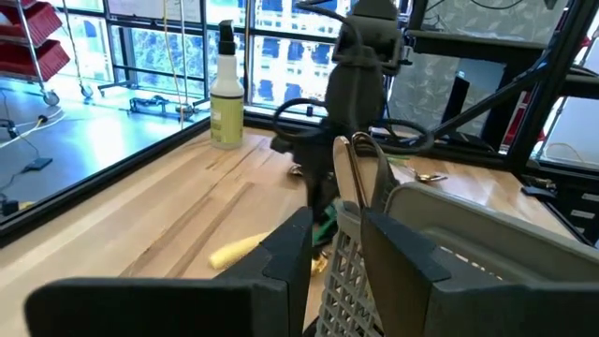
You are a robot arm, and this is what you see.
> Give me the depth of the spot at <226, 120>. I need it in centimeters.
64.0 centimeters.
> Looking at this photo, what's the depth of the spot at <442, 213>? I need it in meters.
0.127 meters.
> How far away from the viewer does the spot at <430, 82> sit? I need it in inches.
100.5 inches.
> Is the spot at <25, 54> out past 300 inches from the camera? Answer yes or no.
No.
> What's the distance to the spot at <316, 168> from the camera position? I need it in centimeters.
36.0 centimeters.
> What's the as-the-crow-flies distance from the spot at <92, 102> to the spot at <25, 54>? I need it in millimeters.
672 millimeters.
